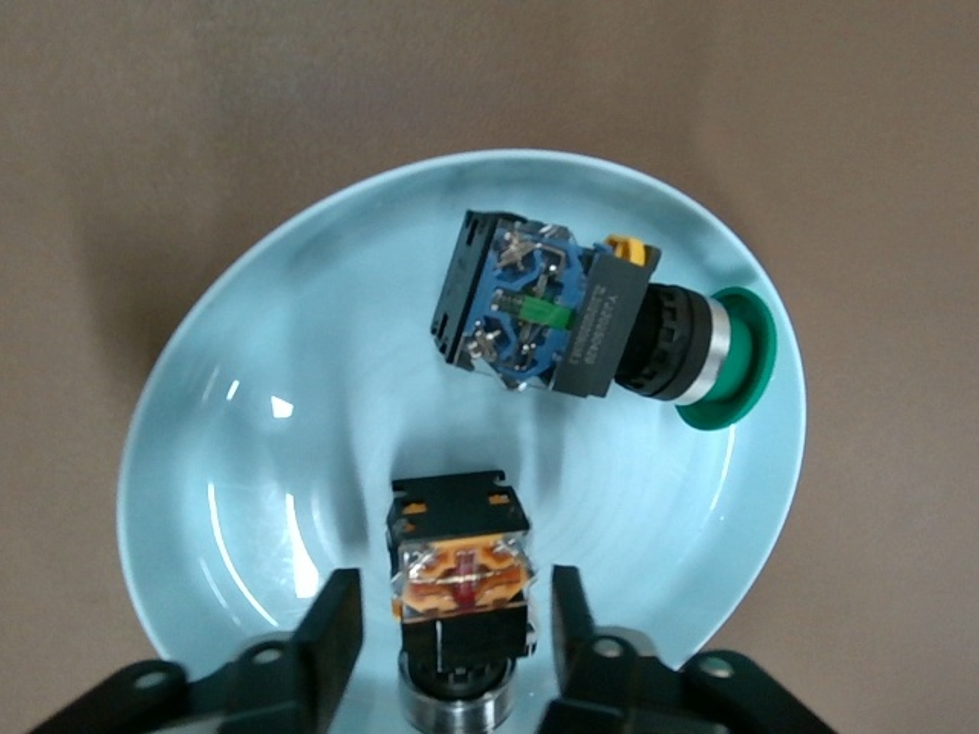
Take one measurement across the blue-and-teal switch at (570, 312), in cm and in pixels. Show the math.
Physical size: about 8.0 cm
Edges: (444, 286), (773, 356)
Apparent size = sqrt((773 - 444)^2 + (356 - 286)^2) = 336 px
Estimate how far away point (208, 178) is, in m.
0.130
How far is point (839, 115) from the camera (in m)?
0.166
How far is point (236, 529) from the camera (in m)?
0.156
